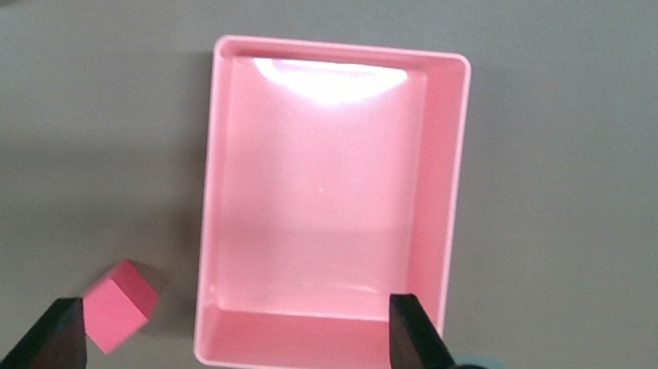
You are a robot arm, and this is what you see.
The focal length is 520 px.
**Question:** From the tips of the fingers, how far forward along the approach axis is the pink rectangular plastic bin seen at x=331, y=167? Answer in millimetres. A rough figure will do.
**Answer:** 418

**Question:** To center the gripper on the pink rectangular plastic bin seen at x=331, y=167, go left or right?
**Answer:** right

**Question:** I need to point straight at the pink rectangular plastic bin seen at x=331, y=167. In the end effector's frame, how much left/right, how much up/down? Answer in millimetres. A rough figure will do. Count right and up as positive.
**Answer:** [83, -46]

